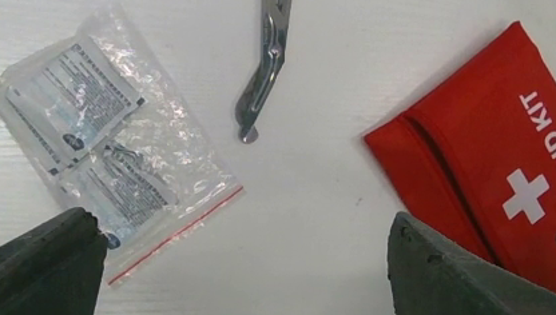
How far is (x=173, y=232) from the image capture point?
1.027 feet

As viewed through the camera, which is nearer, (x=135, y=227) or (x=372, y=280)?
(x=135, y=227)

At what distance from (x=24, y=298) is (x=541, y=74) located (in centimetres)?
36.0

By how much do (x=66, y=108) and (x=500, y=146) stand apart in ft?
0.848

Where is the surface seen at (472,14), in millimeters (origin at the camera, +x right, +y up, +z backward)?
(130, 96, -391)

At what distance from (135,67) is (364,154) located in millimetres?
146

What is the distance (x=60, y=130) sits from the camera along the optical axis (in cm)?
28.6

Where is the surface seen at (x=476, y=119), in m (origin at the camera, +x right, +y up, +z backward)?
(0.123, 0.024, -0.362)

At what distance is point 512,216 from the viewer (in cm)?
36.7

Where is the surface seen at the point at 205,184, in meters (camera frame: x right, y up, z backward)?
(-0.041, -0.015, -0.320)

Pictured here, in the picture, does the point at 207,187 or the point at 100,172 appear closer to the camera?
the point at 100,172

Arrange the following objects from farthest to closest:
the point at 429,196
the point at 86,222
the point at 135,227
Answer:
1. the point at 429,196
2. the point at 135,227
3. the point at 86,222

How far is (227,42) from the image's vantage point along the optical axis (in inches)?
12.98

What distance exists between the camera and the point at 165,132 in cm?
31.2

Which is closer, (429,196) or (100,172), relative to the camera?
(100,172)

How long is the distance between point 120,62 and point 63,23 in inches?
1.40

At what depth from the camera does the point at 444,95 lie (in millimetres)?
359

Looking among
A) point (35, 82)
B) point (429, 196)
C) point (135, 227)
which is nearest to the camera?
point (35, 82)

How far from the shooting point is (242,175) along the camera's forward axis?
1.083 feet

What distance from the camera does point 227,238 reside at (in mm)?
326

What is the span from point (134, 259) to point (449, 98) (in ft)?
0.690

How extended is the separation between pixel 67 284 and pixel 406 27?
11.88 inches

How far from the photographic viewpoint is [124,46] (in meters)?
0.304
